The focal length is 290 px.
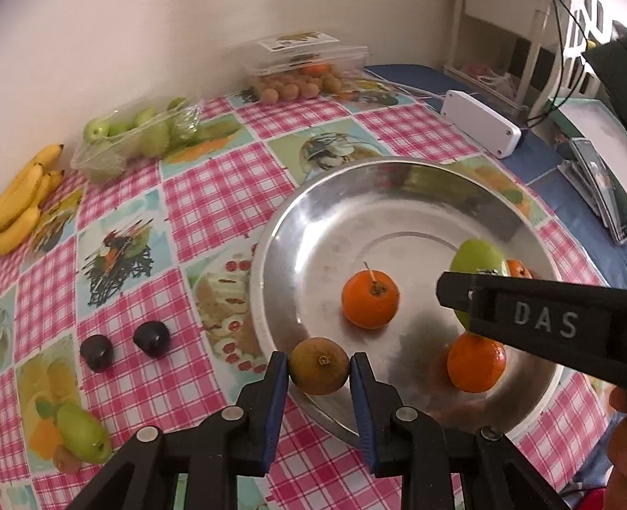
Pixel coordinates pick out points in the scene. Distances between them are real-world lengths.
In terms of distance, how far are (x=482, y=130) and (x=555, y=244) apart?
17.3cm

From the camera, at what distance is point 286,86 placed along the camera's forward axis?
36.0 centimetres

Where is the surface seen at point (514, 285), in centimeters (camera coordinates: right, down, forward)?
(5.1, 0.6, 5.9)

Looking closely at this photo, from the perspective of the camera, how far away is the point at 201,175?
27.8 cm

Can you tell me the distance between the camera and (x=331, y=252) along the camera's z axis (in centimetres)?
21.5

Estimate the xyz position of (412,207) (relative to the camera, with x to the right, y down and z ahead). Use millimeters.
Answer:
(87, -43, 238)

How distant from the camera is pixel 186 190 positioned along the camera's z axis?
267 millimetres

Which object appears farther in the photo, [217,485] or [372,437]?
[372,437]

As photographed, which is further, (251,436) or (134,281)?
(134,281)

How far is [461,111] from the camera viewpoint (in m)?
0.315

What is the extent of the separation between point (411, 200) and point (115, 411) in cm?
29.6

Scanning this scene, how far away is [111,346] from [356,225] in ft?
0.712

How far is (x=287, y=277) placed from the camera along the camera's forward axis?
19.1cm

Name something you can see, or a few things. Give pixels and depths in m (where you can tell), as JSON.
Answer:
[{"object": "green apple", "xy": [83, 434]}, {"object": "white box", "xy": [483, 120], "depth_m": 0.293}, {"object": "brown kiwi", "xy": [319, 366], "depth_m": 0.106}, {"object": "large steel dish", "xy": [311, 218], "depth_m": 0.215}]

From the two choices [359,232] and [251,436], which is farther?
[359,232]

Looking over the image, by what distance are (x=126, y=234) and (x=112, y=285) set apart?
58mm

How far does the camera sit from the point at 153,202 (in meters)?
0.261

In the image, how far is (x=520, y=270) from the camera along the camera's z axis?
0.169 metres
